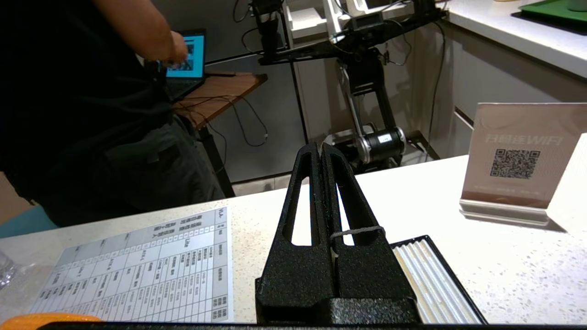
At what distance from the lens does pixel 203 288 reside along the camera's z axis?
0.393 metres

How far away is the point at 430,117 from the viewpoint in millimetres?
1589

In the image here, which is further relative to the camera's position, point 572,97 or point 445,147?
point 445,147

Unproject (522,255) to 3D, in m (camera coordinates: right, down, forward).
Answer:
(0.268, 0.103, 0.351)

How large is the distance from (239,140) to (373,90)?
87.0 centimetres

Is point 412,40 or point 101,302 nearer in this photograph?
point 101,302

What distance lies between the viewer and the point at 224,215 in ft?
1.627

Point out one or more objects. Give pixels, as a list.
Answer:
- thin grey string [357,231]

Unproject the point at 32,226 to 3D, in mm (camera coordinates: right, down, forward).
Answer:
(-891, 199, 1001)

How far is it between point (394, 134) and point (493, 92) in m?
0.362

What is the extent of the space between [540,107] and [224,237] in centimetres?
43.1

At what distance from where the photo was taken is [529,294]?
0.317 meters

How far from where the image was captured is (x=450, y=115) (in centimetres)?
138.3

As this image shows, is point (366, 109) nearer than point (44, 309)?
No

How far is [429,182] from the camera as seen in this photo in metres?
0.470

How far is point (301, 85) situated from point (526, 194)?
1394 mm

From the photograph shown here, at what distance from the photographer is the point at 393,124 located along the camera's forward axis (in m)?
1.246

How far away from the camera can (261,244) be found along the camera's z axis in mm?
435
